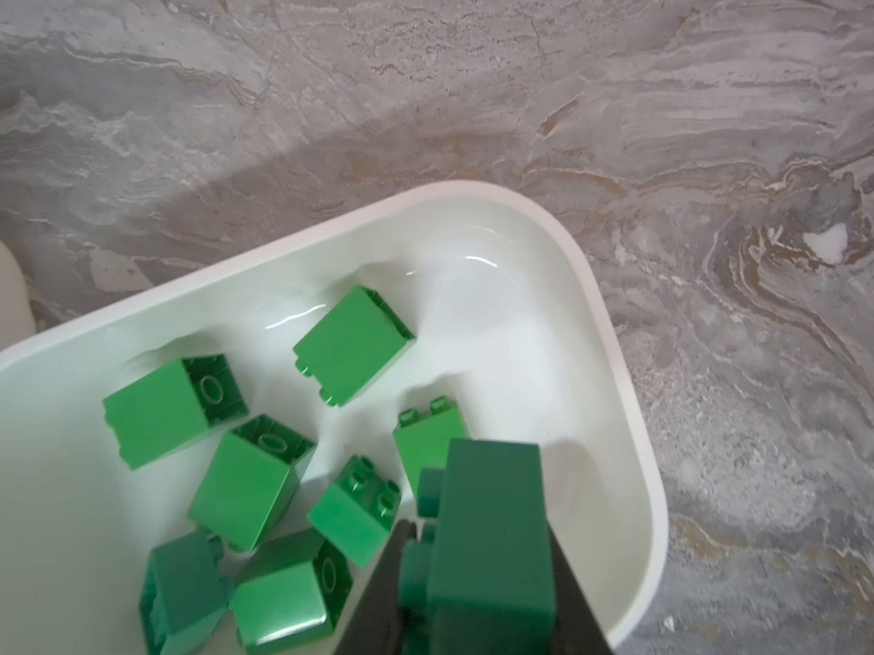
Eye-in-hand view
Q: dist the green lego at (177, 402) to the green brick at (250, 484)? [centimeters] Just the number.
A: 5
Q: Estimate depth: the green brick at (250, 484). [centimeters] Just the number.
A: 17
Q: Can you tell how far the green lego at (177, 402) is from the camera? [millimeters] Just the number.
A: 173
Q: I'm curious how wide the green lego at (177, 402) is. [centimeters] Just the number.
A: 3
